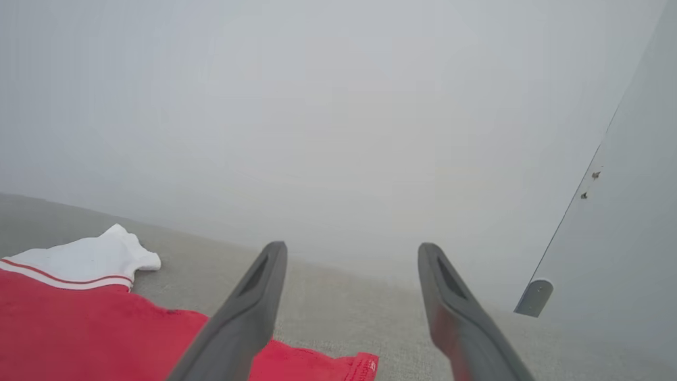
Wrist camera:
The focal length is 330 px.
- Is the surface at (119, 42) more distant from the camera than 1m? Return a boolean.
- False
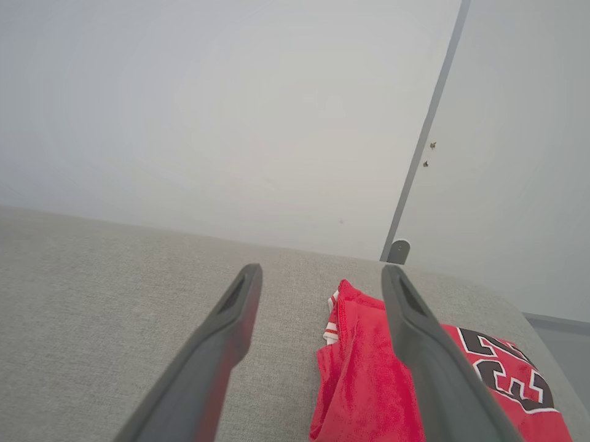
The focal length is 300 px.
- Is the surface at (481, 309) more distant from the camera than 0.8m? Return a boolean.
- False
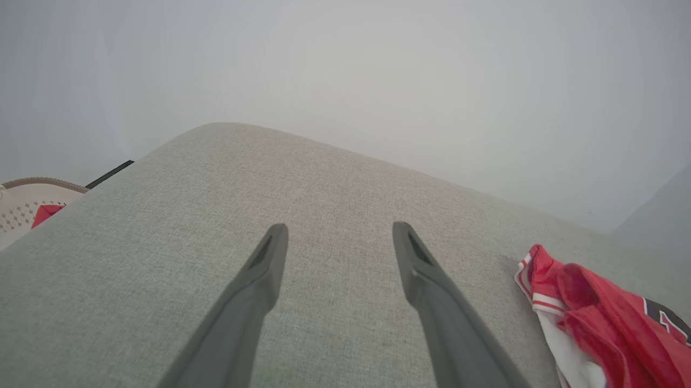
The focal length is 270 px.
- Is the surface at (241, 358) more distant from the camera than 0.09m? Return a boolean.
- False
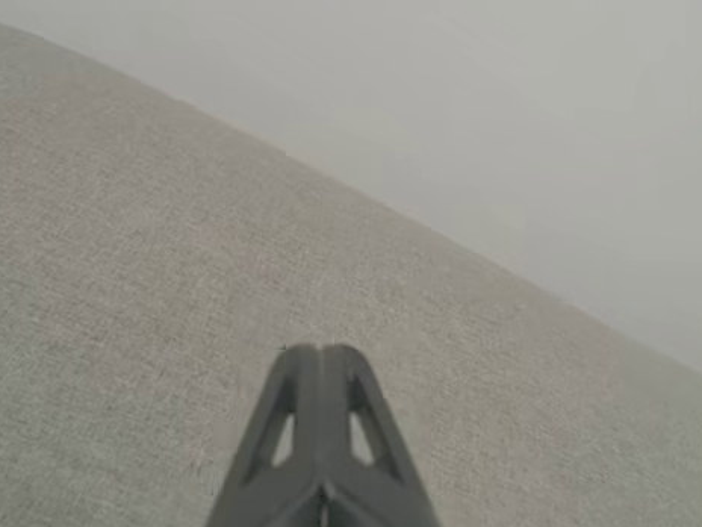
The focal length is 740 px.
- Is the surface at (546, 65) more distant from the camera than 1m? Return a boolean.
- False
